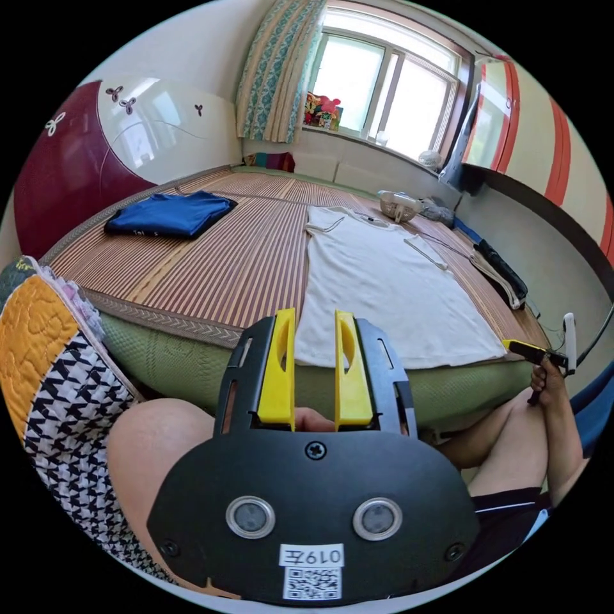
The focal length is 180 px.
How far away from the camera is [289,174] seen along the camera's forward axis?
5.344 feet

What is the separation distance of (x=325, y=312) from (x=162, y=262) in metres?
0.431

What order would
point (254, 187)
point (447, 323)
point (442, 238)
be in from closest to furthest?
point (447, 323), point (254, 187), point (442, 238)

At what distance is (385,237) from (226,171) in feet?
5.447

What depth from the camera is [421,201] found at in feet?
5.709

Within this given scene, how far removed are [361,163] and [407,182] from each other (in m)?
0.655

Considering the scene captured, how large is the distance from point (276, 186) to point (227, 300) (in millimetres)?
1186

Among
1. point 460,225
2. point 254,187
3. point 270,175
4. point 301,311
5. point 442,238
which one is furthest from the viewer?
point 460,225

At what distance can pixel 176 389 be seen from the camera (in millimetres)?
260

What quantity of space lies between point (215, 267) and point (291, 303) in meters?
0.210

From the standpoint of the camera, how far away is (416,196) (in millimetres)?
1863

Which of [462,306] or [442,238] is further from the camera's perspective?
[442,238]

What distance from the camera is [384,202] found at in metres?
1.193

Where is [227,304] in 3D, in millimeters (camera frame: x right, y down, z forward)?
(-162, -16, 331)

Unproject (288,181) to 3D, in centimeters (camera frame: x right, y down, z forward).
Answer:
(-19.3, -114.4, 132.5)

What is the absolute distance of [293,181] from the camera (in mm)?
1367

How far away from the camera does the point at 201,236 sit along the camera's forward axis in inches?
19.00

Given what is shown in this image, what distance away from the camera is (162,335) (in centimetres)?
25.6

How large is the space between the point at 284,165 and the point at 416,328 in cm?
225.3

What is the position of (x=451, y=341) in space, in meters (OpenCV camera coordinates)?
(0.383, 0.077, 0.399)

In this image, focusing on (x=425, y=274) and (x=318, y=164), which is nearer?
(x=425, y=274)

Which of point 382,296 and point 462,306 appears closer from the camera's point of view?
point 382,296

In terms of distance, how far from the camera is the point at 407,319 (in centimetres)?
41.8
